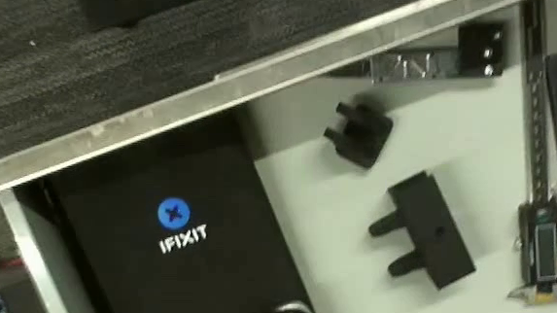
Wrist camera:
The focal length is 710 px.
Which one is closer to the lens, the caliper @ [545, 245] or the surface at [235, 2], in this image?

The caliper @ [545, 245]

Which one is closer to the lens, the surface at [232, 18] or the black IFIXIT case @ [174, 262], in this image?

The black IFIXIT case @ [174, 262]

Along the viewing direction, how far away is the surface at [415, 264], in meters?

0.512 meters

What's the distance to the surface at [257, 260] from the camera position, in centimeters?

50.9 centimeters

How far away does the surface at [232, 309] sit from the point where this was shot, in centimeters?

50.9 centimeters

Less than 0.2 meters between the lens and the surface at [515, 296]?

No

